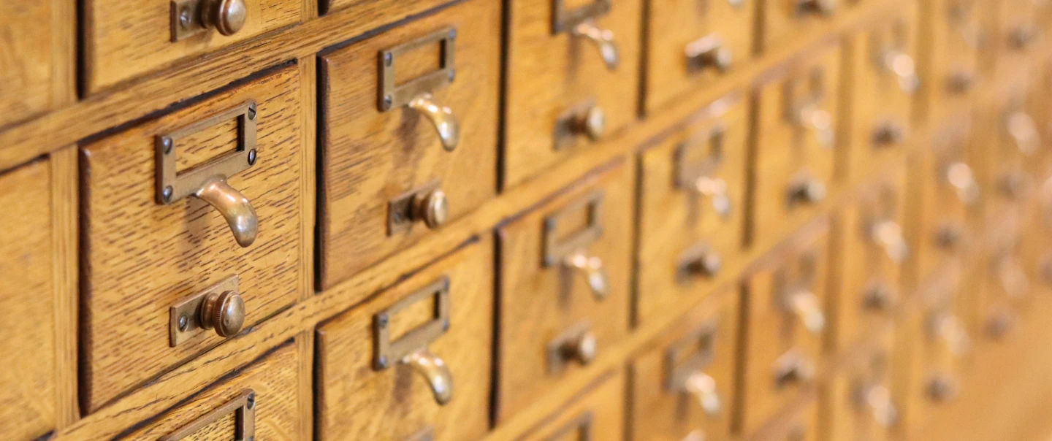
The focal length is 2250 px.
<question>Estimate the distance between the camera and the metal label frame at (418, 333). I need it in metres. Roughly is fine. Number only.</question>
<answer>1.24</answer>
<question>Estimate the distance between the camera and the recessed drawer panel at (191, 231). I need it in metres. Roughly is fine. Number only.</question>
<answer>1.06</answer>
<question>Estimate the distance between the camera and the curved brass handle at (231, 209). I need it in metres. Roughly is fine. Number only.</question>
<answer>1.04</answer>
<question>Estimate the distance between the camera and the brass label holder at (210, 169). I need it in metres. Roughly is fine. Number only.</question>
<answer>1.05</answer>
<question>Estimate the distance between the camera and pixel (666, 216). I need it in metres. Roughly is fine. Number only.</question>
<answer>1.52</answer>
